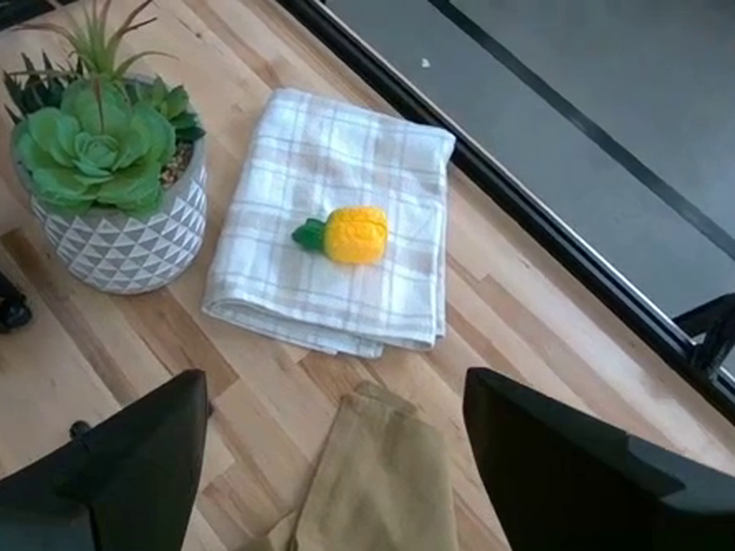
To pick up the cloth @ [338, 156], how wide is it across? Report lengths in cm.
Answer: About 20.1 centimeters.
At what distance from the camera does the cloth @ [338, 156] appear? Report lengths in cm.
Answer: About 52.1 centimeters.
